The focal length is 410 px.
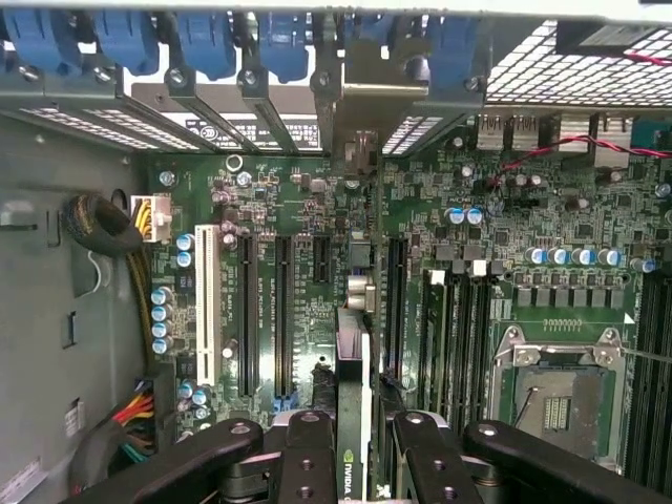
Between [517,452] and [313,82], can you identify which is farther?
[313,82]

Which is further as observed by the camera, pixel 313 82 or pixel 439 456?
pixel 313 82

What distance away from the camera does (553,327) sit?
0.231 metres

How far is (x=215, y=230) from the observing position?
0.216m

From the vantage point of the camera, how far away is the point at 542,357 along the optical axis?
23.2cm

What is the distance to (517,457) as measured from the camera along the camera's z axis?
88 millimetres

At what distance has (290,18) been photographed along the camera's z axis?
0.097 metres

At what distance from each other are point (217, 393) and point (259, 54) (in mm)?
187

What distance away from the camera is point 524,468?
0.287 feet

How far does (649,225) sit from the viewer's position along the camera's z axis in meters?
0.226

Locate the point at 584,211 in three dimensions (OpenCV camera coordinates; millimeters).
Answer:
(137, -25, 225)

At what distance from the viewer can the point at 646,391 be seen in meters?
0.233

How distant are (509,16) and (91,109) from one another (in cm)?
12.0

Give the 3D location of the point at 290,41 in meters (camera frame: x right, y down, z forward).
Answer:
(-0.011, -0.053, 0.101)

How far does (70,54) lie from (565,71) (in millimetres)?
153

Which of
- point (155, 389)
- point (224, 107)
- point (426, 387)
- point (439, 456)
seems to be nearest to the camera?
point (439, 456)

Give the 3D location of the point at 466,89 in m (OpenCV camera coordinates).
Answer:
(0.036, -0.046, 0.113)

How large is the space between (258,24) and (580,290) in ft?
0.687

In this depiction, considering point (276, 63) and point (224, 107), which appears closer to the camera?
point (276, 63)

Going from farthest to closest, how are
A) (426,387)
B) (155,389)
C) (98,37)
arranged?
(426,387), (155,389), (98,37)

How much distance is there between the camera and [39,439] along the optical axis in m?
0.155

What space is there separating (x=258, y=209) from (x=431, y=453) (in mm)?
165

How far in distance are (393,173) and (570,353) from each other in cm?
14.2
